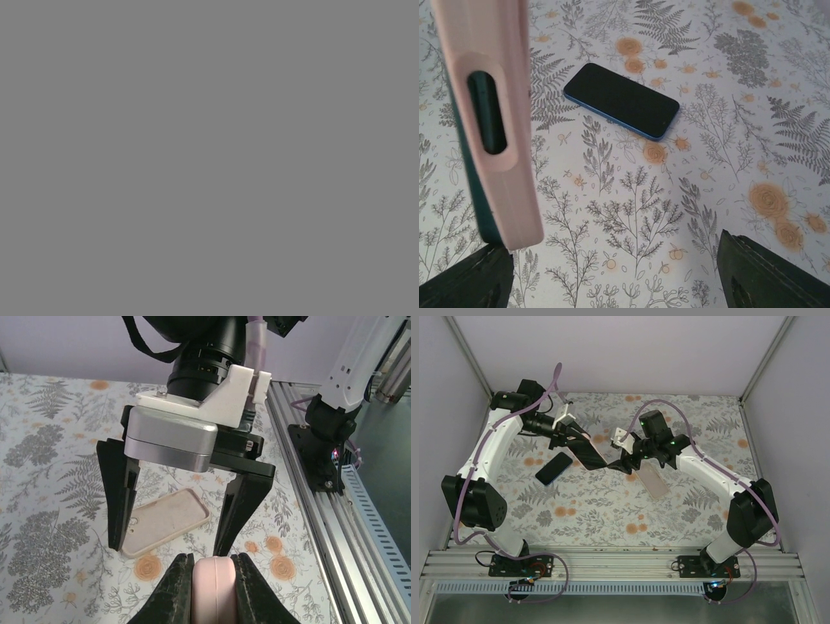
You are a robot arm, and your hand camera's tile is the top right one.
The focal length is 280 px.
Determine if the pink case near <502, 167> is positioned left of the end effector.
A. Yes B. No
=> A
